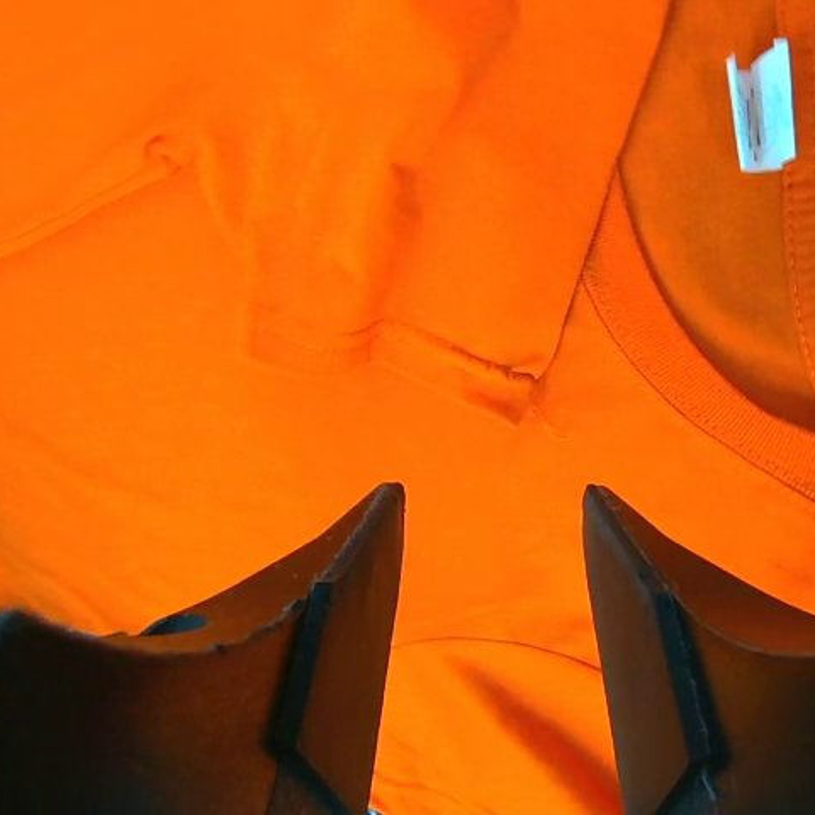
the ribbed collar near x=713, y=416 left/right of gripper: right
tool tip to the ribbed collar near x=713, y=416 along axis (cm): 5
